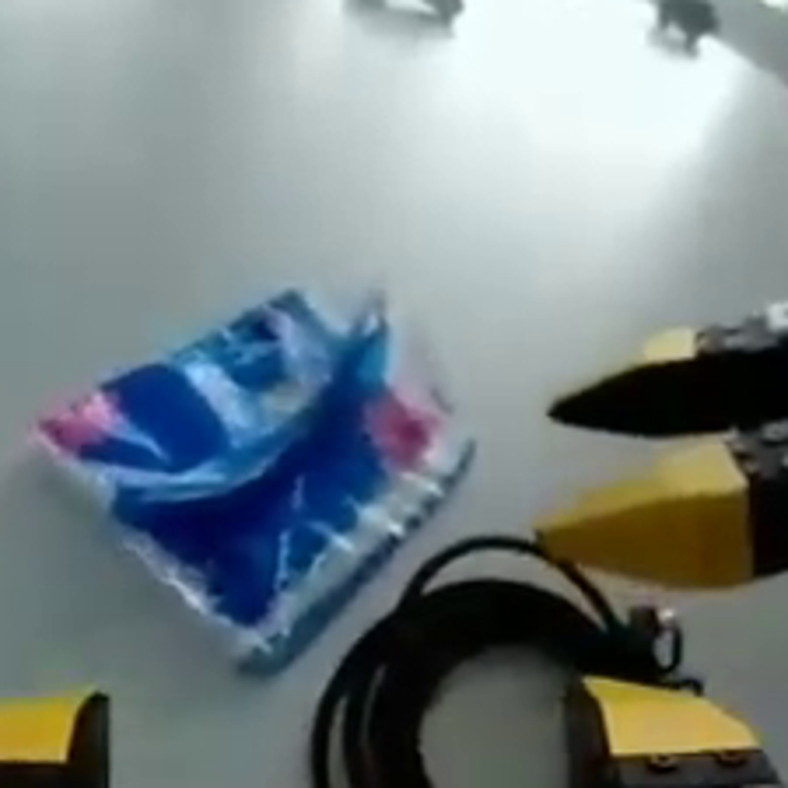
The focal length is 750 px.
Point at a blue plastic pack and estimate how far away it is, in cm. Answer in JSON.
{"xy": [264, 464], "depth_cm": 23.0}
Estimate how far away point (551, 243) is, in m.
0.428
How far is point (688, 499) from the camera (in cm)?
13.7
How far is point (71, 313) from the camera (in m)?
0.291
